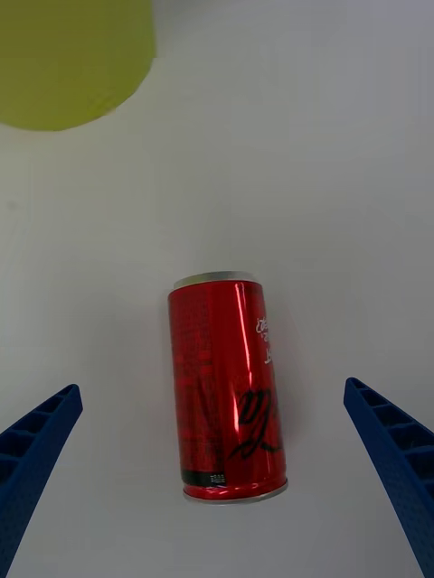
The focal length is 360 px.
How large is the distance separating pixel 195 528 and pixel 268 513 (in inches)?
1.60

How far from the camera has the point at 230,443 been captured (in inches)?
6.24

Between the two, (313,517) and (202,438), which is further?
(313,517)

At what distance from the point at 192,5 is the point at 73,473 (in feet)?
1.125

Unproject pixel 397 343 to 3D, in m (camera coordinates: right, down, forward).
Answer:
(0.109, 0.032, 0.211)

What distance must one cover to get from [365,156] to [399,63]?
3.22 inches

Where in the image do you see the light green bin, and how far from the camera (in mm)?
(73, 59), 206 mm

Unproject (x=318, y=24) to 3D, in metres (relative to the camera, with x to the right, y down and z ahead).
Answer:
(0.078, -0.202, 0.267)

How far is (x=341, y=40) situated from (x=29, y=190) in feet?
0.831

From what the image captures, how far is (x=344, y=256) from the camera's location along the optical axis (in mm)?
226

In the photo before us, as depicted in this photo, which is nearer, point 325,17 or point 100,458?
point 100,458

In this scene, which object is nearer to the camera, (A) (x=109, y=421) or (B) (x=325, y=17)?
(A) (x=109, y=421)

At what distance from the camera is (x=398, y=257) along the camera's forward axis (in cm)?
22.4

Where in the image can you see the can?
[229,393]

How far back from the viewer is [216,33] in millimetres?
270

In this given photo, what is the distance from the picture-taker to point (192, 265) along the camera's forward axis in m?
0.229

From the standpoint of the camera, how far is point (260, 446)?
16.0 cm

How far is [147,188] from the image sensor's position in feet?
0.796

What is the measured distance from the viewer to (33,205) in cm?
24.4
